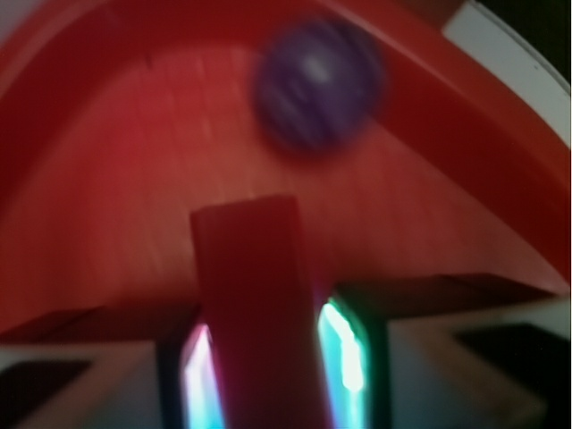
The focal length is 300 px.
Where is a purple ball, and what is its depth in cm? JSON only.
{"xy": [297, 103], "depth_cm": 7.5}
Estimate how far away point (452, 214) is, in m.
0.07
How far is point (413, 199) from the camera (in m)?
0.07
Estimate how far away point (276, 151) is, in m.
0.07
